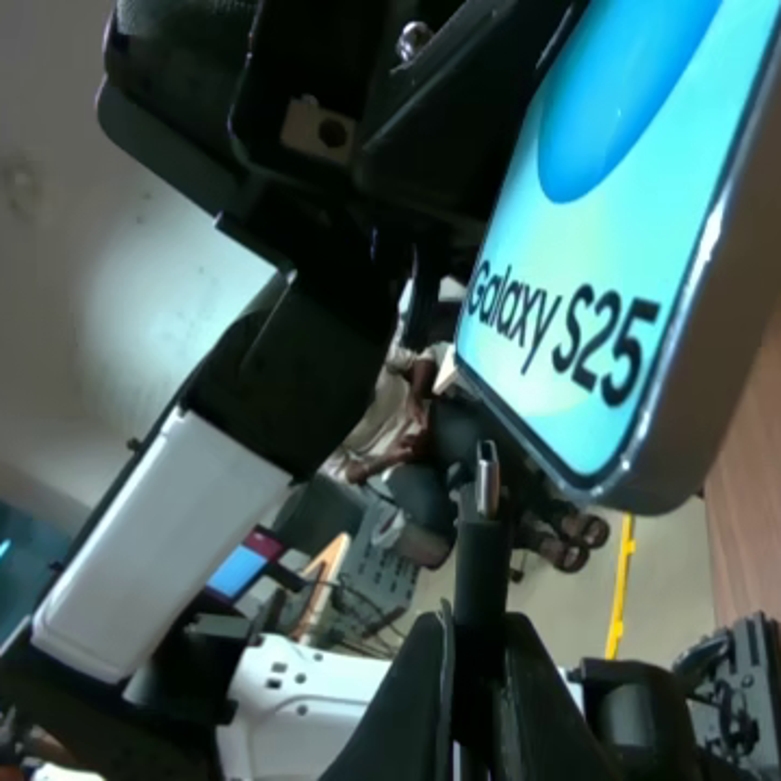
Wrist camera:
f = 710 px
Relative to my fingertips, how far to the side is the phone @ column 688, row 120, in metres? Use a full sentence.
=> For the fingers to line up with the phone @ column 688, row 120, the hand should shift 0.016 metres to the right.
